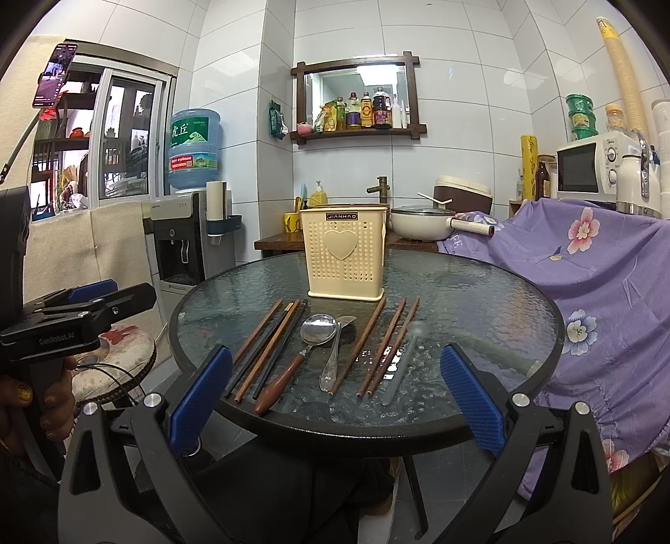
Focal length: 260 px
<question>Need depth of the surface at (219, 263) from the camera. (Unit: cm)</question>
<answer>113.6</answer>
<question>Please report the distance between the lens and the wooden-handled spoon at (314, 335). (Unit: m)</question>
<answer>0.307</answer>
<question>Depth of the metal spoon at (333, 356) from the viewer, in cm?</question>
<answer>27.8</answer>
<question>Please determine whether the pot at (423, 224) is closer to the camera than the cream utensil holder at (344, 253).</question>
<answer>no</answer>
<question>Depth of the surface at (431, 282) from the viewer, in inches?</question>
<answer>20.6</answer>
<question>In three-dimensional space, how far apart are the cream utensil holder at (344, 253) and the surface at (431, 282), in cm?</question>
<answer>21.9</answer>
